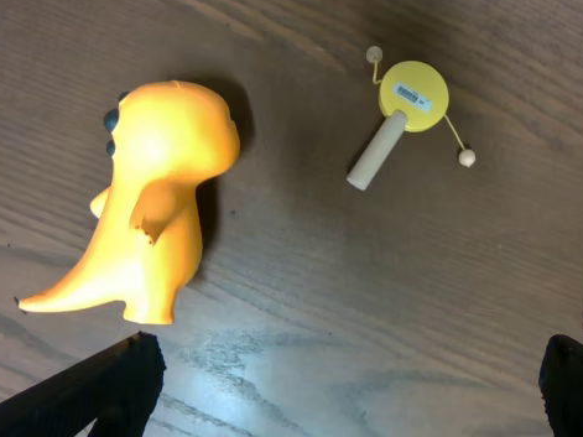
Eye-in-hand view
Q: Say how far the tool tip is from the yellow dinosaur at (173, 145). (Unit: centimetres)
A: About 16.8 cm straight-line.
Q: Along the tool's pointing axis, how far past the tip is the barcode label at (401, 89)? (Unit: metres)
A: Estimated 0.219 m.
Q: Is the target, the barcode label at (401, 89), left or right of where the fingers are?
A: I'd say right.
